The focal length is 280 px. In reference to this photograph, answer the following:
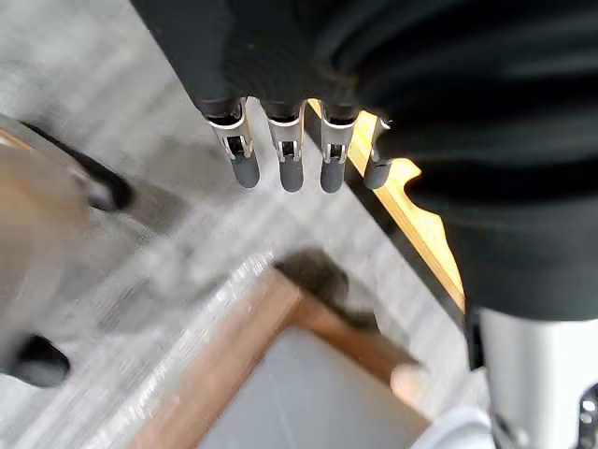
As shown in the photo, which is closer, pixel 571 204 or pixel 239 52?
pixel 571 204

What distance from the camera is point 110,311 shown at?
0.491 metres

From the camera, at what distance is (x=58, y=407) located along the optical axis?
479 millimetres

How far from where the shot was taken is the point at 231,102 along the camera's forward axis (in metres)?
0.098

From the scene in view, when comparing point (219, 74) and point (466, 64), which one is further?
point (219, 74)

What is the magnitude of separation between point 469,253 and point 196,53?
82mm

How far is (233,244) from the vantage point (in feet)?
1.845

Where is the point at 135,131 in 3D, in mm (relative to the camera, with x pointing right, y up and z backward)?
(-284, 169, -465)

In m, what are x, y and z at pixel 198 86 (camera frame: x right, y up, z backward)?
(-0.034, 0.045, -0.087)

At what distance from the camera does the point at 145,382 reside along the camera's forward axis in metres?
0.533

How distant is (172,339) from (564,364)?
0.603m

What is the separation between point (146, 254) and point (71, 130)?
22.3cm

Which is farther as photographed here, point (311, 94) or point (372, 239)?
point (372, 239)

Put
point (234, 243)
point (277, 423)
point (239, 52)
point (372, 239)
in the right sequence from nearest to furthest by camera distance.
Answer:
point (239, 52), point (277, 423), point (234, 243), point (372, 239)

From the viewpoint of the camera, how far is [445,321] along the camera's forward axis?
0.954 metres

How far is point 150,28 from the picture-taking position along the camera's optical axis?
0.219 ft

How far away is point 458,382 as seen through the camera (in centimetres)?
107.1

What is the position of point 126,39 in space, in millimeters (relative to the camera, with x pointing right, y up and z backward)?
(-285, 306, -440)

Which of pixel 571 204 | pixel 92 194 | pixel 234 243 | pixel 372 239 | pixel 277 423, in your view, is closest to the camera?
pixel 571 204

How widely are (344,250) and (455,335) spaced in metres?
0.627

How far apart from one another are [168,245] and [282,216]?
0.745 ft

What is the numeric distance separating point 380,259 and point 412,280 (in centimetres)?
15.4

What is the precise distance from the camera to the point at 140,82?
0.456 m
